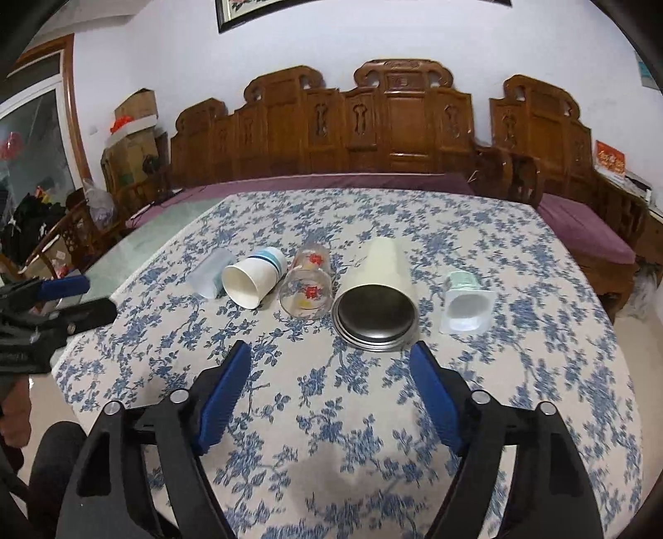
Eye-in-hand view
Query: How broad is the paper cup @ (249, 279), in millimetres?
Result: Probably around 60 millimetres.
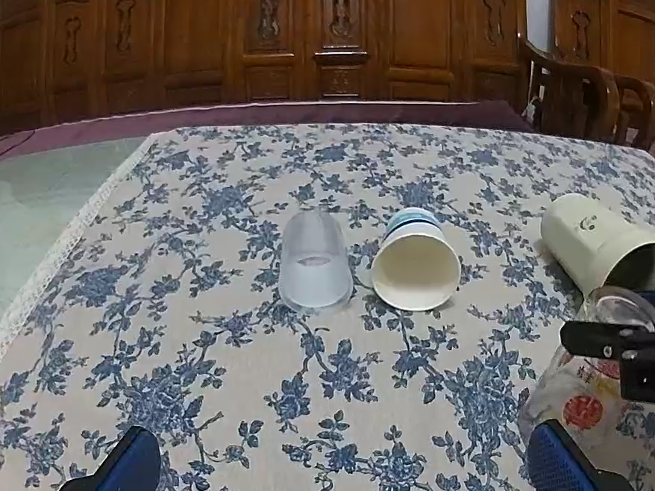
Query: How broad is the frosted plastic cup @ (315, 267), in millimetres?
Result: Probably around 55 millimetres.
